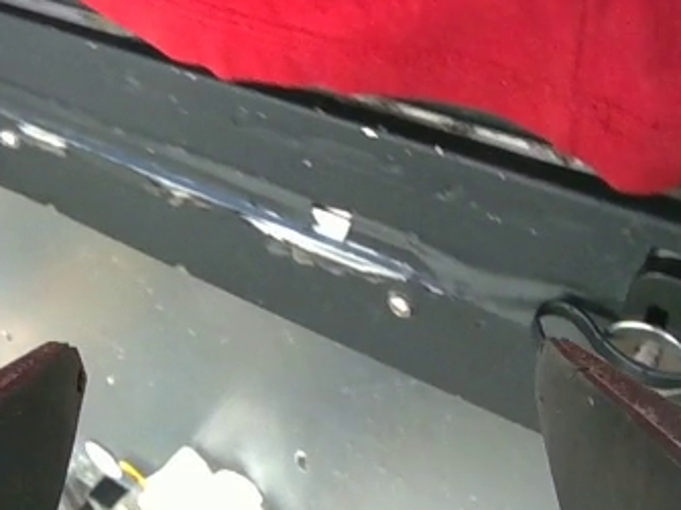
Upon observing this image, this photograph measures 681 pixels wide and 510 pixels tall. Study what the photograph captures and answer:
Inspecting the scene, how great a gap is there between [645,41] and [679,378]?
0.114 m

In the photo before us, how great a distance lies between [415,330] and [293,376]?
0.364ft

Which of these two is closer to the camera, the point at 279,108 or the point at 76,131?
the point at 279,108

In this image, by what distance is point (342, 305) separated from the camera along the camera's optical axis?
1.119 ft

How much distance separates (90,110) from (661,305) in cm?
25.8

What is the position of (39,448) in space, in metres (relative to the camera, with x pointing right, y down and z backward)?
(-0.048, 0.031, -0.127)

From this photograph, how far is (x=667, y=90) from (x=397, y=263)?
0.130m

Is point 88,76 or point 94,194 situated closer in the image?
point 88,76

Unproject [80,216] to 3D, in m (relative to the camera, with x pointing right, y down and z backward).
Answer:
(-0.142, -0.021, -0.435)

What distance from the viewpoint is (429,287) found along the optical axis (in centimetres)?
30.0

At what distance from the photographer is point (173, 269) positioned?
1.349 feet

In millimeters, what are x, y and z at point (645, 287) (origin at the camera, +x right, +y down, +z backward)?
(92, 10, -239)

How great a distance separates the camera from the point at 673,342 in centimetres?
24.6

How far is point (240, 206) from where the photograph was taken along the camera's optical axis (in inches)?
13.34

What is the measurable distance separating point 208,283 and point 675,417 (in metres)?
0.314

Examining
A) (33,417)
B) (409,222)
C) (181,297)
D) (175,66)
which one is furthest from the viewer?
(181,297)

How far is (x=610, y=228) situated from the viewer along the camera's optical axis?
9.34 inches

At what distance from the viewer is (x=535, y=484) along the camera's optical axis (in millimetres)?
344

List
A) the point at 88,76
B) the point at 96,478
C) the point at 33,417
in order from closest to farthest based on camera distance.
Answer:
the point at 33,417 < the point at 88,76 < the point at 96,478

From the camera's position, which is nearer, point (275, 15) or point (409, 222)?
point (275, 15)

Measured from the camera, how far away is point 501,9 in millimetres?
208

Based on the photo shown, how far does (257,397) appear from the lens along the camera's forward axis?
45.3cm

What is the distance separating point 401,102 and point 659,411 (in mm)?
177
